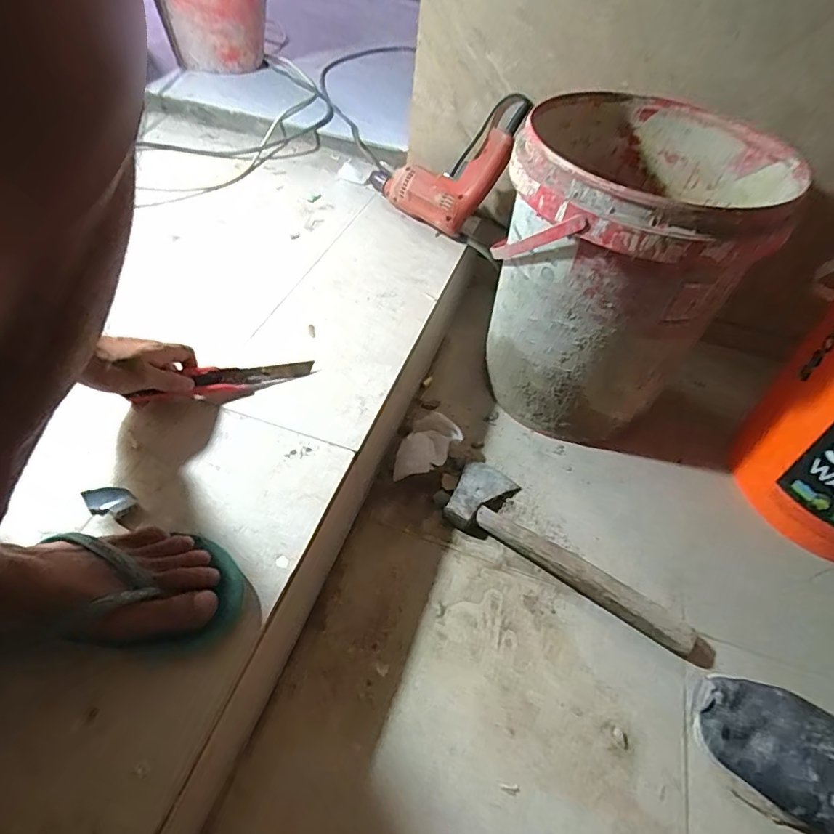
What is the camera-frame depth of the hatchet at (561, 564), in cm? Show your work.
Edge pixels: (447, 498), (714, 652)
True size parallel to the image plane ≈ 37.2 cm
Size in pixels = √((714 − 447)² + (652 − 498)²) = 308 px
Focal length ≈ 520 px
Distance from the camera = focal length × true size / size in pixels = 520 × 37.2 / 308 = 62.8 cm
